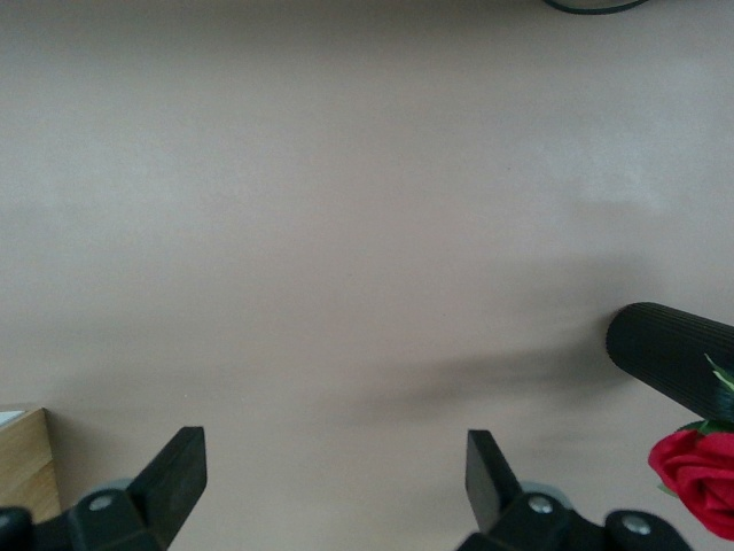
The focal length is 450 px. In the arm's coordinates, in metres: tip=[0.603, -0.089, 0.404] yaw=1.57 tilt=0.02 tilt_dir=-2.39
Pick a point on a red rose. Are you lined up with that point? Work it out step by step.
Red rose: pixel (696, 465)
Going straight down, the gripper lands at: (363, 292)
Offset right in the image ≈ 0.186 m
Offset up in the image ≈ -0.051 m
Image right, in the arm's axes = (cos(yaw), sin(yaw)) = (cos(1.57), sin(1.57)) = (0.001, 1.000)
Image up, in the arm's axes = (-sin(yaw), cos(yaw)) = (-1.000, 0.001)
Move = offset right × image right + offset up × image up = 0.186 × (0.001, 1.000) + (-0.051) × (-1.000, 0.001) = (0.051, 0.186) m
Goal = tip + move = (0.603, -0.089) + (0.051, 0.186) = (0.654, 0.097) m
Distance to move = √(0.051² + 0.186²) = 0.193 m
Lined up (within 0.02 m)? 0.193 ≥ 0.02, so no
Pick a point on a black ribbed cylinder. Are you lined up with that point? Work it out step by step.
Black ribbed cylinder: pixel (671, 357)
Going straight down, the gripper lands at: (363, 292)
Offset right in the image ≈ 0.316 m
Offset up in the image ≈ -0.053 m
Image right, in the arm's axes = (cos(yaw), sin(yaw)) = (cos(1.57), sin(1.57)) = (0.001, 1.000)
Image up, in the arm's axes = (-sin(yaw), cos(yaw)) = (-1.000, 0.001)
Move = offset right × image right + offset up × image up = 0.316 × (0.001, 1.000) + (-0.053) × (-1.000, 0.001) = (0.053, 0.316) m
Goal = tip + move = (0.603, -0.089) + (0.053, 0.316) = (0.656, 0.227) m
Distance to move = √(0.053² + 0.316²) = 0.320 m
Lined up (within 0.02 m)? 0.320 ≥ 0.02, so no
